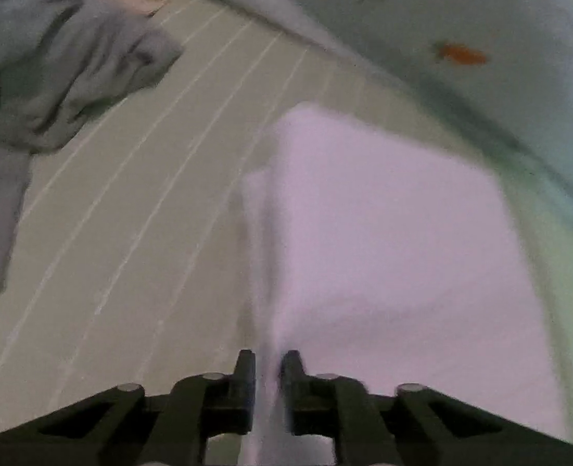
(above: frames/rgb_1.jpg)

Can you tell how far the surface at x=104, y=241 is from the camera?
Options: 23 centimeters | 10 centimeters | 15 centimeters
23 centimeters
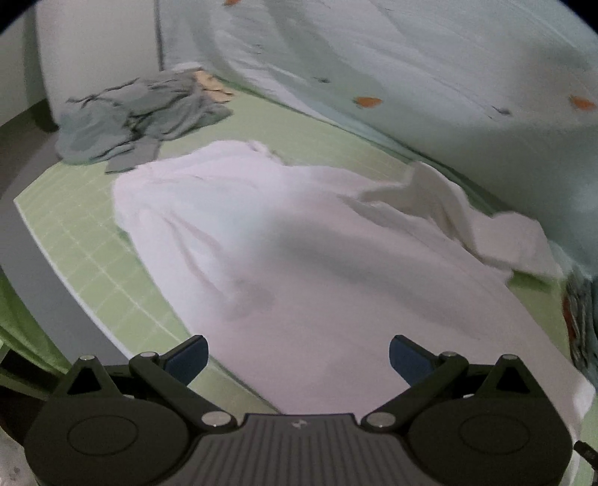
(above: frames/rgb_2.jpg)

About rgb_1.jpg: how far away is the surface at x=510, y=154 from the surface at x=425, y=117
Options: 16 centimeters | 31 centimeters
16 centimeters
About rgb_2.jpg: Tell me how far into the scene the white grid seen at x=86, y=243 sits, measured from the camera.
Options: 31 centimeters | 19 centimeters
31 centimeters
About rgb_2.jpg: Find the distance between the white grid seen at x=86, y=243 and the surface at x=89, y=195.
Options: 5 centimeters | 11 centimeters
11 centimeters
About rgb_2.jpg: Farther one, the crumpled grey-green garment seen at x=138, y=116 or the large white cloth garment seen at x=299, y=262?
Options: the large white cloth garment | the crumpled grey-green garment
the crumpled grey-green garment
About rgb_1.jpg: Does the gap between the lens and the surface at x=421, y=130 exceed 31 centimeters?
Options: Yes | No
Yes
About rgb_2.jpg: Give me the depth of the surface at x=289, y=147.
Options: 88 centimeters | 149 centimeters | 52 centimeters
52 centimeters
